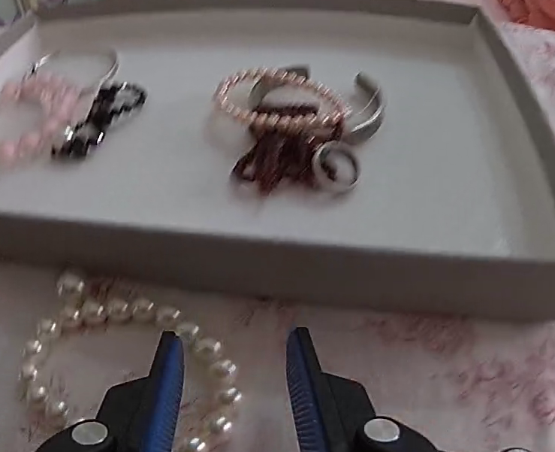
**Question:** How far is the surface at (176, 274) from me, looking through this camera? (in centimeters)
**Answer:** About 15.2 cm

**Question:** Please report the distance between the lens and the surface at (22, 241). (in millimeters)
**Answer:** About 154 mm

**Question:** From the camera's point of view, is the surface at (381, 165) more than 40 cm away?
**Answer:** No

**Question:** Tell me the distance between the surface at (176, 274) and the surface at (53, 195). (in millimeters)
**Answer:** About 89 mm

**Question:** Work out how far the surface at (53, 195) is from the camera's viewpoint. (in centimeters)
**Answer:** About 19.8 cm

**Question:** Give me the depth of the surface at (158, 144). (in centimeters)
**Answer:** About 21.8 cm

